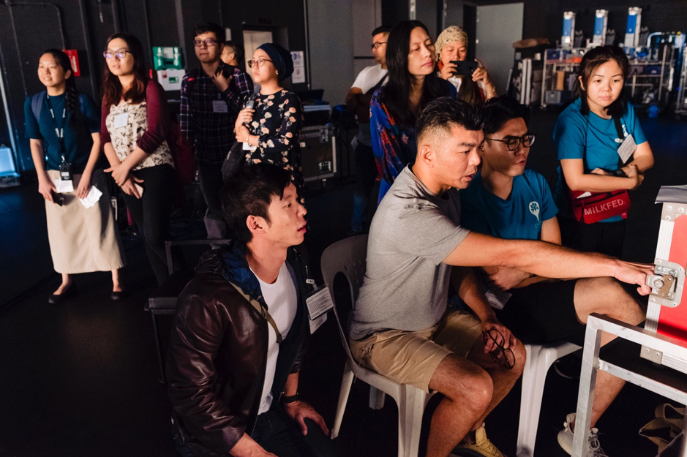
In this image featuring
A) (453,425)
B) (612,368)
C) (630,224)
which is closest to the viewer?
(612,368)

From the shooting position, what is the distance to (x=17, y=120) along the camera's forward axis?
245 inches

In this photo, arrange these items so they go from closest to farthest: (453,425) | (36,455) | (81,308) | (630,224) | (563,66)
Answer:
(453,425) → (36,455) → (81,308) → (630,224) → (563,66)

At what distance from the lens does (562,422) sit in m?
2.02

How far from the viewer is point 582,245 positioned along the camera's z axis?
225cm

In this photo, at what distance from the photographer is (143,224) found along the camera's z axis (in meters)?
2.75

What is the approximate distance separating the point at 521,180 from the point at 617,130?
58 cm

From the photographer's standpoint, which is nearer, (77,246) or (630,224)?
(77,246)

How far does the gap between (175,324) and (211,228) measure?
2267 mm

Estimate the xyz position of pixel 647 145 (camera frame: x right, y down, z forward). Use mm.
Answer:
(1340, -367, 2336)

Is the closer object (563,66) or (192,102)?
(192,102)

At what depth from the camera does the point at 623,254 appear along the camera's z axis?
3.71m

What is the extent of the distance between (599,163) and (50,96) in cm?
279

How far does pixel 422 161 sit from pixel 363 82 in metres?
2.35

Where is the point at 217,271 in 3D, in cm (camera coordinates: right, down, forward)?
(-31, 11, 131)

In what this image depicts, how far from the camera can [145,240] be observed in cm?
276

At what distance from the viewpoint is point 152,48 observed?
6.31 metres

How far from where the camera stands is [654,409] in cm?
208

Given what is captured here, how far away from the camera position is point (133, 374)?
238 cm

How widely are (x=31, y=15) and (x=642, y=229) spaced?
21.3ft

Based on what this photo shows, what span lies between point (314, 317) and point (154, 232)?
4.82 feet

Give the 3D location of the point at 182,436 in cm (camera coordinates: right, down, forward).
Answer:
(-40, 52, 132)
